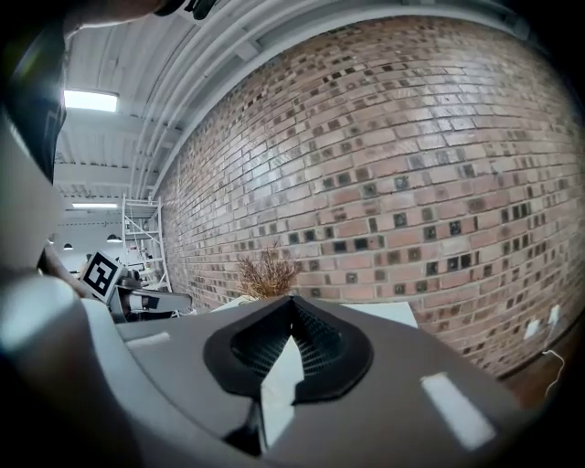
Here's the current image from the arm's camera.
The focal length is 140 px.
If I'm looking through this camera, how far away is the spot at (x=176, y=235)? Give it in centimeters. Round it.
It's 132 centimeters away.
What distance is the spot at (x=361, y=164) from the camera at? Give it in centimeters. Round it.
It's about 44 centimeters away.
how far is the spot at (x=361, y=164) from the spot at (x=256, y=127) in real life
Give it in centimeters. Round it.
The distance is about 62 centimeters.
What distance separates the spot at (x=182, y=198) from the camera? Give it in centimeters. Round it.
Looks like 121 centimeters.
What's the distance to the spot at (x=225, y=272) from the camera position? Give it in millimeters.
It's 846 millimeters away.
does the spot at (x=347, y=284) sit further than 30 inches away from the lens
No.
